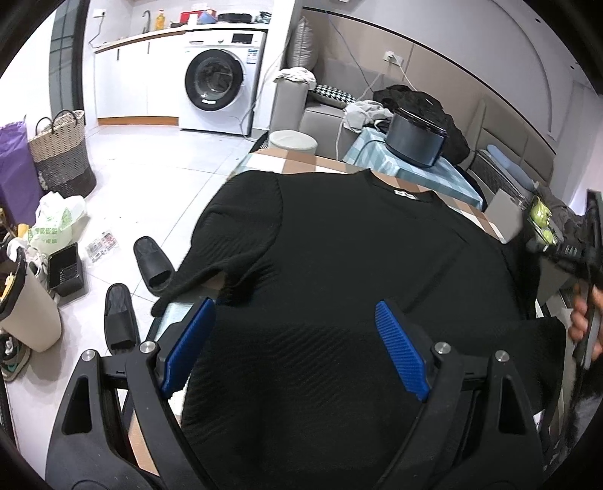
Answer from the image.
**Question:** Find a grey sofa and give the pixel. Not visible? Then just say none.
**Answer:** 324,113

**Question:** Give the pixel coordinates of a blue-checked table. Not visible? Then just say none.
**Answer:** 429,178

